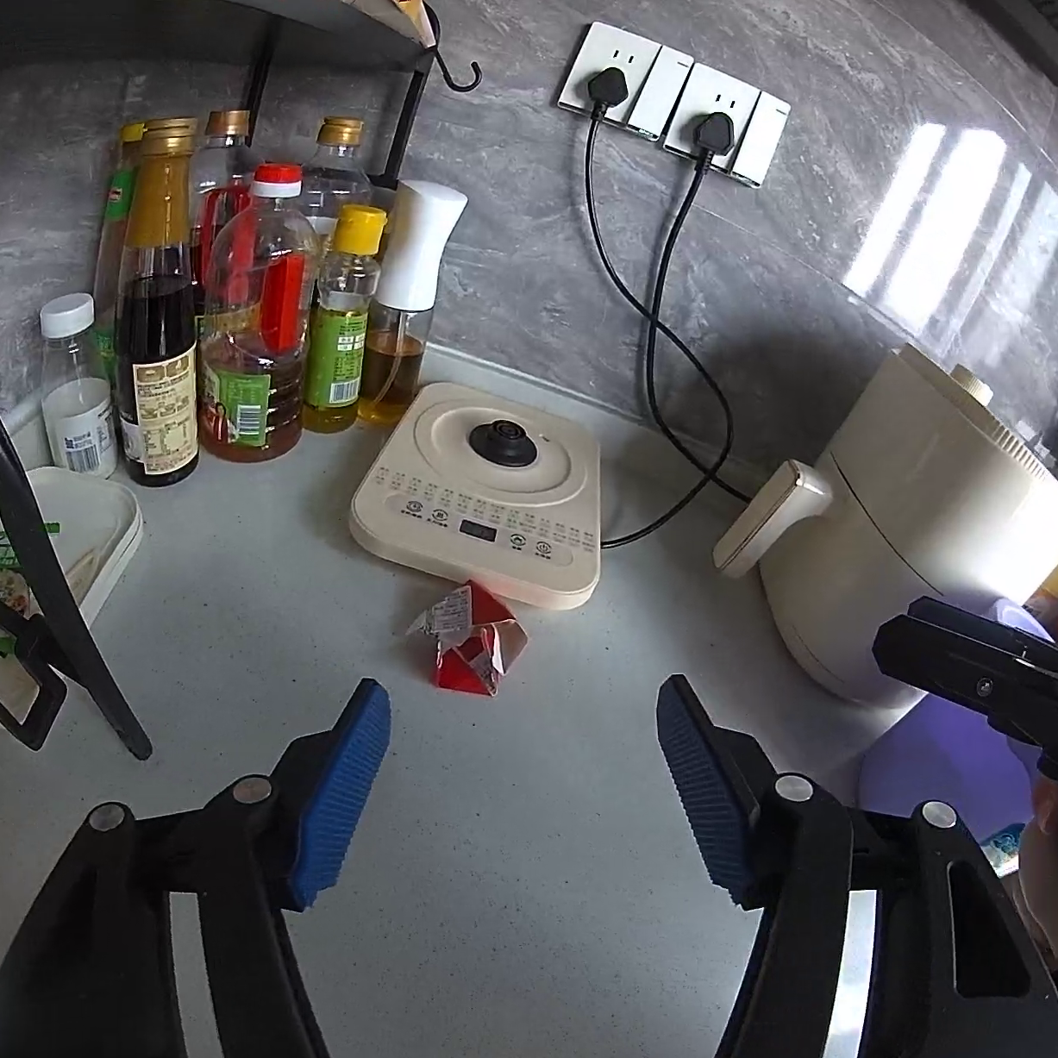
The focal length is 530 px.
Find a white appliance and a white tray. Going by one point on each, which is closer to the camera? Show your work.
White appliance: pixel (479, 488), depth: about 38.2 cm
White tray: pixel (97, 542), depth: about 24.7 cm
Depths: 24.7 < 38.2
Answer: white tray
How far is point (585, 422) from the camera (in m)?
0.496
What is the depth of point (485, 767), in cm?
26.3
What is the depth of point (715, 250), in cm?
38.2
